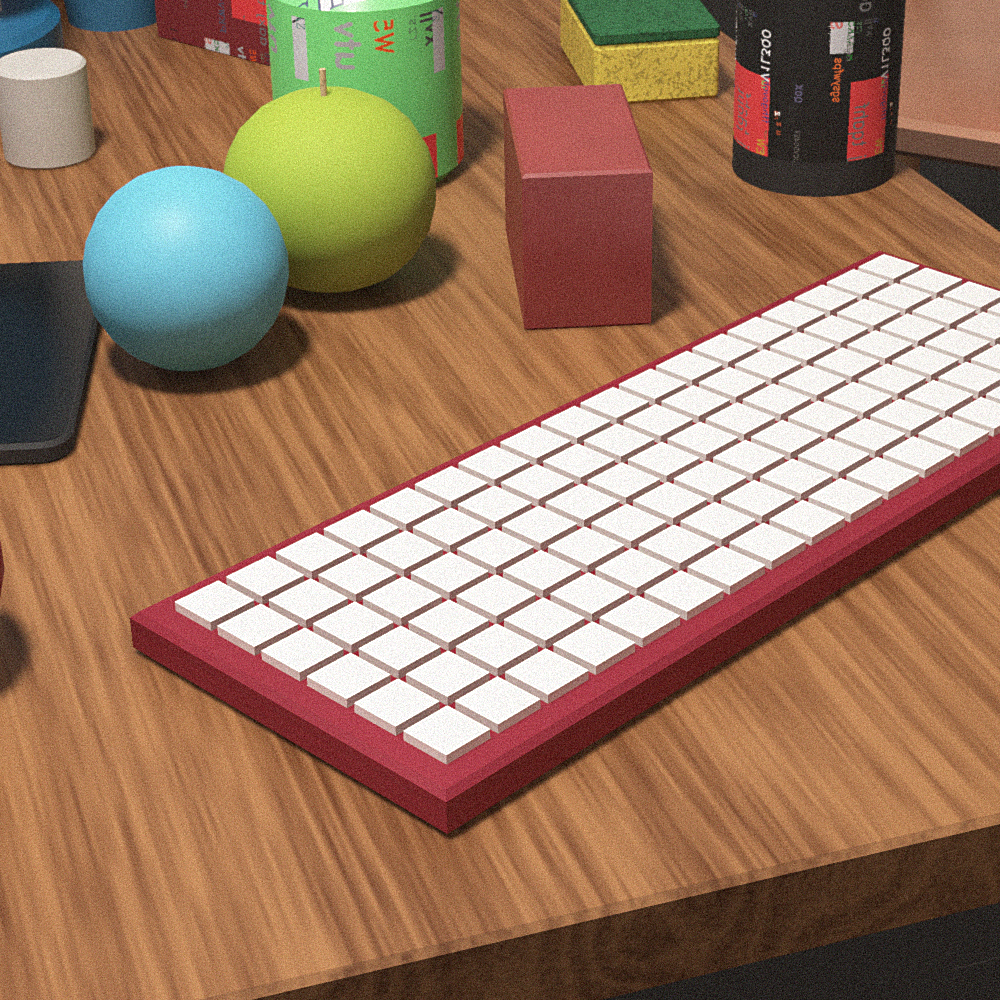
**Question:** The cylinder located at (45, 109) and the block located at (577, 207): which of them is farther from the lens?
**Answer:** The cylinder.

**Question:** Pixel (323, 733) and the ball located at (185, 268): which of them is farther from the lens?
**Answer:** The ball located at (185, 268).

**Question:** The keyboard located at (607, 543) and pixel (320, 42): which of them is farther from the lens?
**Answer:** Pixel (320, 42).

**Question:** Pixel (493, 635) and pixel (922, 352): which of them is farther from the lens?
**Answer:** Pixel (922, 352).

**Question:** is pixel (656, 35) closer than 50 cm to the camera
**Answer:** No.

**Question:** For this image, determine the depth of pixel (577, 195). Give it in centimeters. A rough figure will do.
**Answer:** 84 cm.

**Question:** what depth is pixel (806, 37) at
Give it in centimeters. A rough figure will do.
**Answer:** 94 cm.

